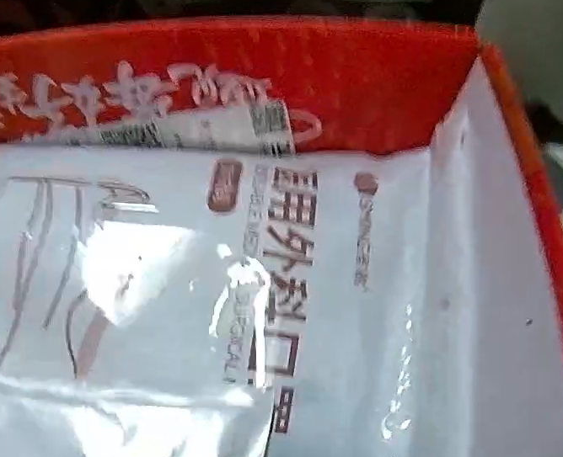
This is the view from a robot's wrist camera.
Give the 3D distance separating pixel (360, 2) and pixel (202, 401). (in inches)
24.8 in.

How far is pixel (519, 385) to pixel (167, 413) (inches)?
3.7 in.

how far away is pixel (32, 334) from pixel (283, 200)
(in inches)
3.6 in.

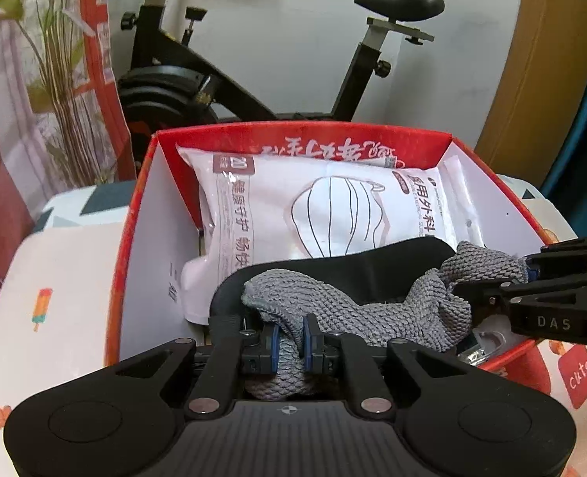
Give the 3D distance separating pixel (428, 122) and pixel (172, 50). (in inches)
30.4 in.

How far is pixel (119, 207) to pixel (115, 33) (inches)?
22.0 in.

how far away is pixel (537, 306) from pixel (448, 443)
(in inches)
4.8 in.

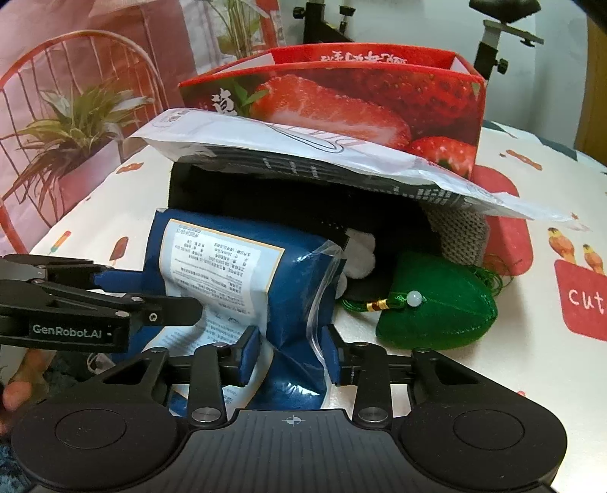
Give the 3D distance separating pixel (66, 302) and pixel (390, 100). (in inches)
9.6 in.

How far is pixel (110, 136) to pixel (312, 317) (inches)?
19.9 in.

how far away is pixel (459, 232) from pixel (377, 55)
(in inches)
12.5 in.

